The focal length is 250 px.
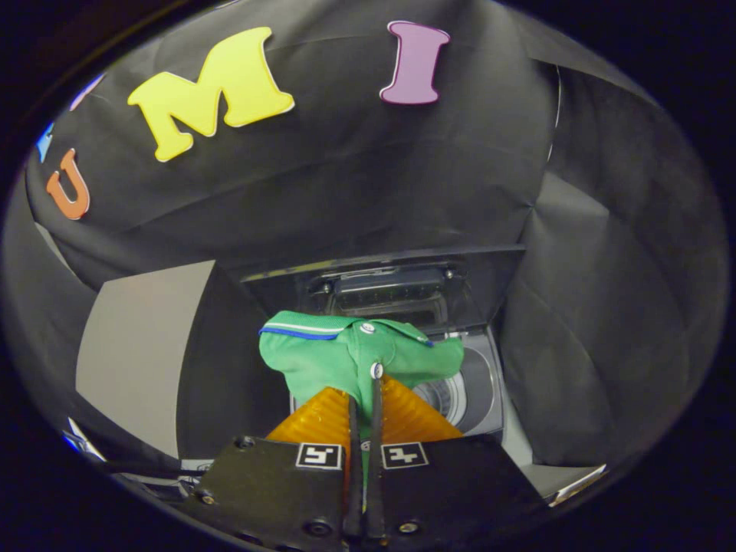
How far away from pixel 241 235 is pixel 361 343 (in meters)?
0.71

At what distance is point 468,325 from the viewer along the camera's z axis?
1.304 feet

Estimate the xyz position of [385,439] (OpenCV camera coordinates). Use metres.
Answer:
(0.007, 0.073, 0.075)

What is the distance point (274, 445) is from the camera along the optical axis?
2.37 inches

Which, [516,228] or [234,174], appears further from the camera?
[516,228]

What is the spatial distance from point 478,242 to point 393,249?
0.29 meters

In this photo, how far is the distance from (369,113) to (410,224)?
42.2 cm

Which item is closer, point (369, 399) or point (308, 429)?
point (308, 429)

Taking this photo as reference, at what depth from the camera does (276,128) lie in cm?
42.3

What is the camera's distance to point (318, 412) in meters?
0.10

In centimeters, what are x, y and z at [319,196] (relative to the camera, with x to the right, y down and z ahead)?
(-13.3, -24.8, 63.4)

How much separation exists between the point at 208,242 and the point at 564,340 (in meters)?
1.17

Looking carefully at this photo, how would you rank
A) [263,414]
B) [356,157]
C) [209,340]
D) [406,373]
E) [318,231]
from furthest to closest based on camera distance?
[318,231]
[356,157]
[263,414]
[209,340]
[406,373]

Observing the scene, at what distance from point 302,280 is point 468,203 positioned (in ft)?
1.89

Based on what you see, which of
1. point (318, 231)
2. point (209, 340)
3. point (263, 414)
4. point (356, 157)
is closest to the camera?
point (209, 340)

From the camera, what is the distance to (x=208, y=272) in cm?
29.4

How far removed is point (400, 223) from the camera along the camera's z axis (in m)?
0.76

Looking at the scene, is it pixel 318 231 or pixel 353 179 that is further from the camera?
pixel 318 231

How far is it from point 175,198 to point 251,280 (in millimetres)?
525

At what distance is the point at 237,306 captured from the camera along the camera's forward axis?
353mm

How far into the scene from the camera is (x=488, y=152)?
488 millimetres

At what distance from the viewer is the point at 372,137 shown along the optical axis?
1.635 feet

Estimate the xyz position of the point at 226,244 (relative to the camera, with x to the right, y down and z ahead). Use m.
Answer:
(-0.469, -0.119, 0.718)
